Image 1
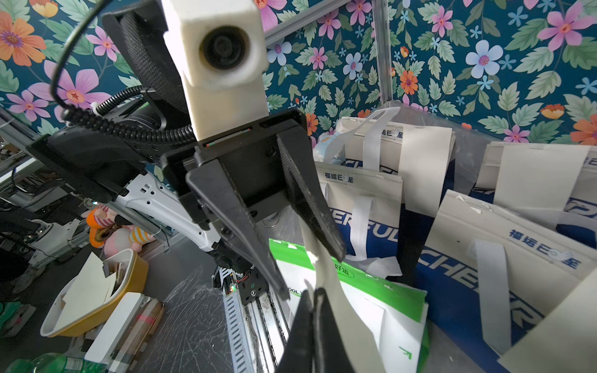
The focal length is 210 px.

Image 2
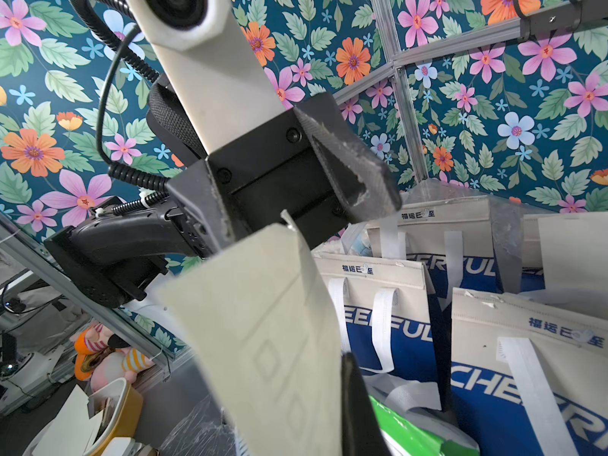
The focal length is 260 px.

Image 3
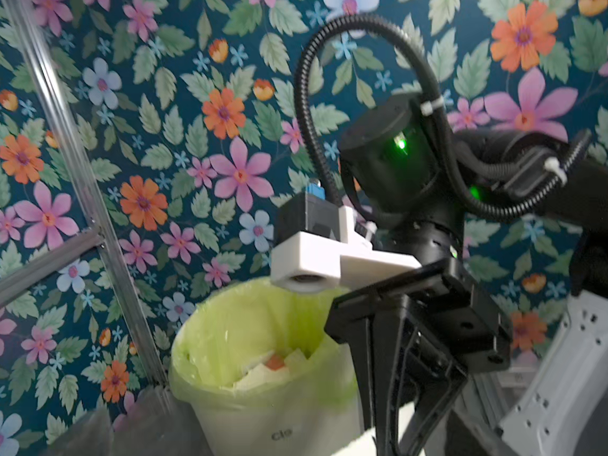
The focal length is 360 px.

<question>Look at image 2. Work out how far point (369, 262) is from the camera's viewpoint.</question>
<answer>34.9 cm or so.</answer>
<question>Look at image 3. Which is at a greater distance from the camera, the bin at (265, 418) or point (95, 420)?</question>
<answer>Looks like the bin at (265, 418).</answer>
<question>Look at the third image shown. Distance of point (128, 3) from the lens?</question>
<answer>Maybe 64.9 cm.</answer>
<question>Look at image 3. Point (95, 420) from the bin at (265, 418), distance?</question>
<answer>That's roughly 36.2 cm.</answer>
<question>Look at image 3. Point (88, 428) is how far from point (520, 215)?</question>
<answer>Just about 30.3 cm.</answer>
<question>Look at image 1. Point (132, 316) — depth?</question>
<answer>It's roughly 54.0 cm from the lens.</answer>
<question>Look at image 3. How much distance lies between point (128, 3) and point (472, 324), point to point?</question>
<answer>Looks like 75.7 cm.</answer>
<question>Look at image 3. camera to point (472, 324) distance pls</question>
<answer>Roughly 21.5 cm.</answer>
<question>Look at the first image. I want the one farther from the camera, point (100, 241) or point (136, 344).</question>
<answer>Looks like point (100, 241).</answer>
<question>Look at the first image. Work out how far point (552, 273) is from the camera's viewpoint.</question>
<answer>It's 19.9 cm away.</answer>
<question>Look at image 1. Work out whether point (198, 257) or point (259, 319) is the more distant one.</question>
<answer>Point (198, 257) is deeper.</answer>
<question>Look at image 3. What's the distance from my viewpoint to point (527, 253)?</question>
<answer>Roughly 68.1 cm from the viewpoint.</answer>
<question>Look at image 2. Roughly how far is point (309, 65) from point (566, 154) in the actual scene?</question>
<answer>64.3 cm or so.</answer>
